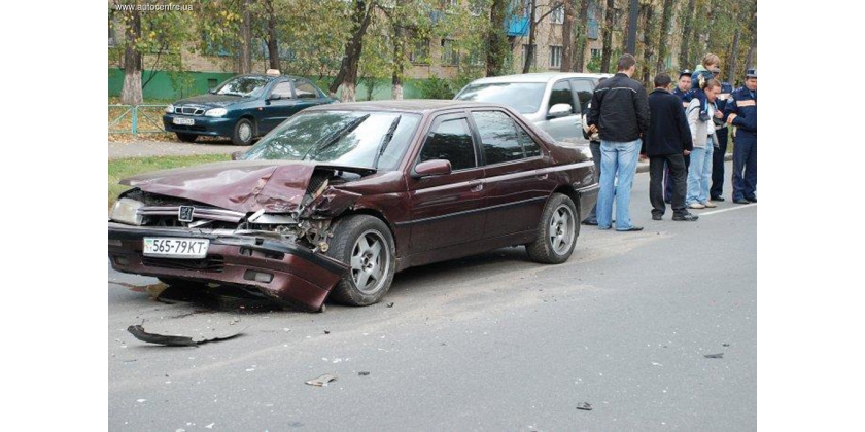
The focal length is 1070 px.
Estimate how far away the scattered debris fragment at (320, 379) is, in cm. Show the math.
Edge pixels: (309, 385), (336, 376)
Physical span ≈ 15.8 cm
Apparent span = sqrt((336 - 309)^2 + (385 - 376)^2) = 28 px
Depth = focal length * physical span / apparent span = 1070 * 15.8 / 28 = 603.8 cm
